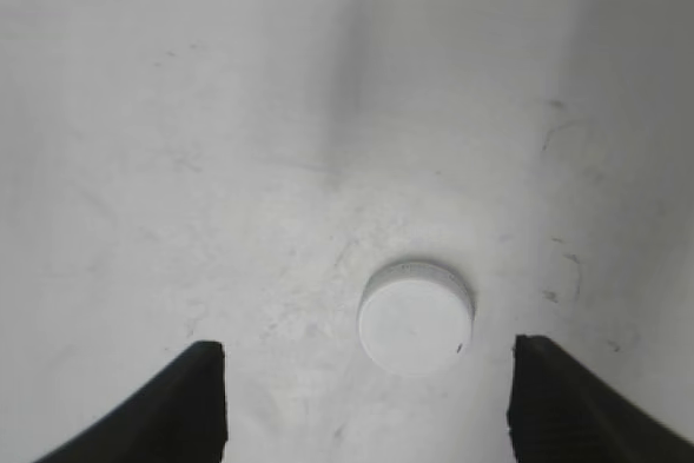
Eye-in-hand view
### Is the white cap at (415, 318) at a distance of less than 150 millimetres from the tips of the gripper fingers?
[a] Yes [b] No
a

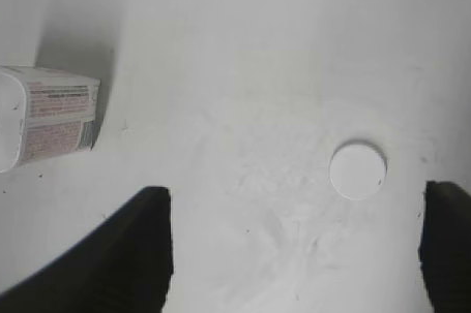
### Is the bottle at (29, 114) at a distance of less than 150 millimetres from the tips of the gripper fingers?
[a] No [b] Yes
a

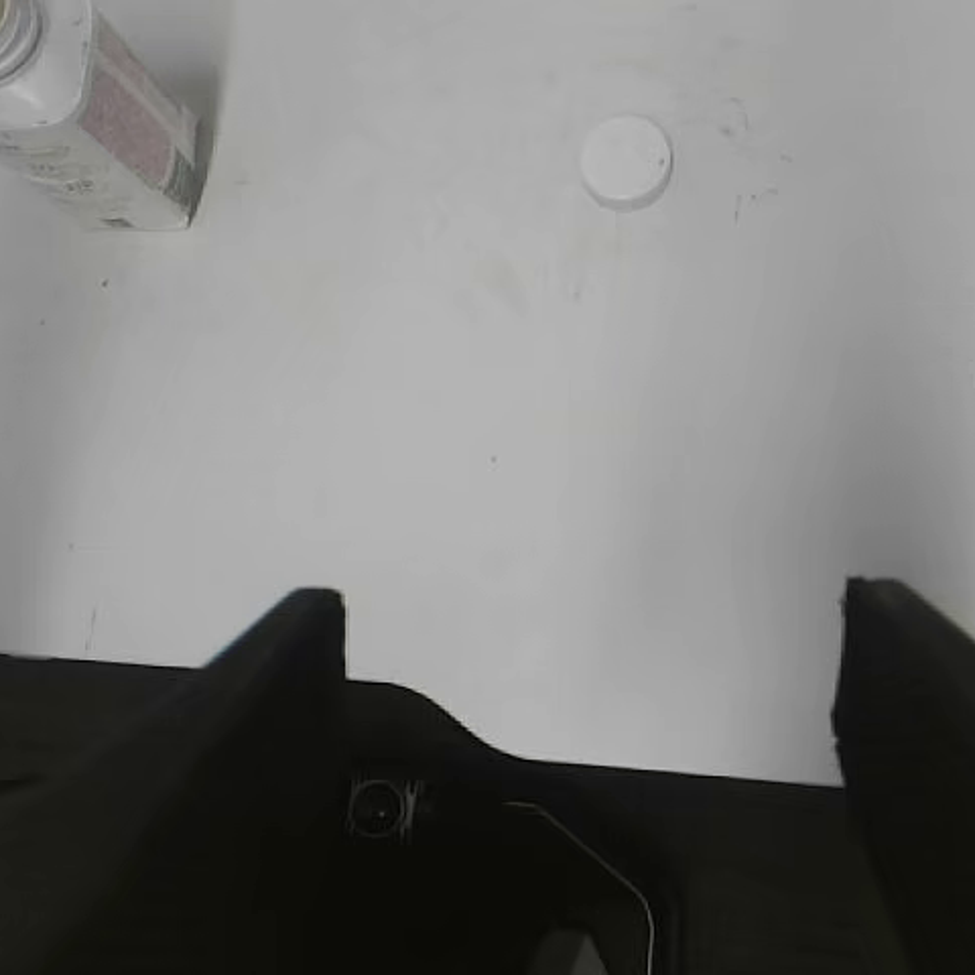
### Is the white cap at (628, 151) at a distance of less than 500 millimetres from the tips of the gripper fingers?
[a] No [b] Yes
b

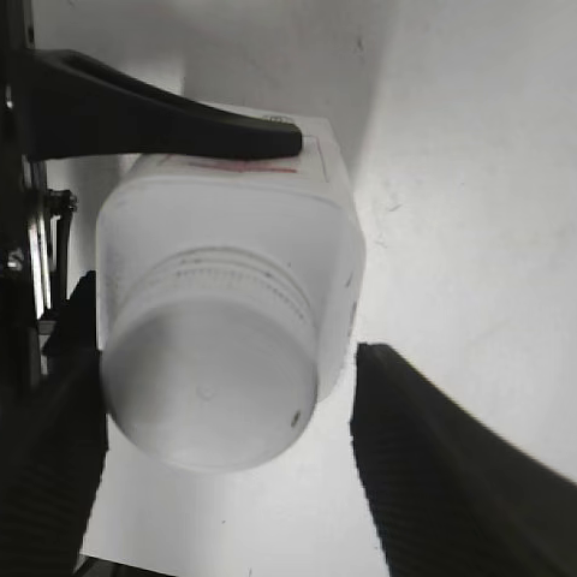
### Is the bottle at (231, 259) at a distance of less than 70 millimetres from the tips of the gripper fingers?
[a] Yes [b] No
a

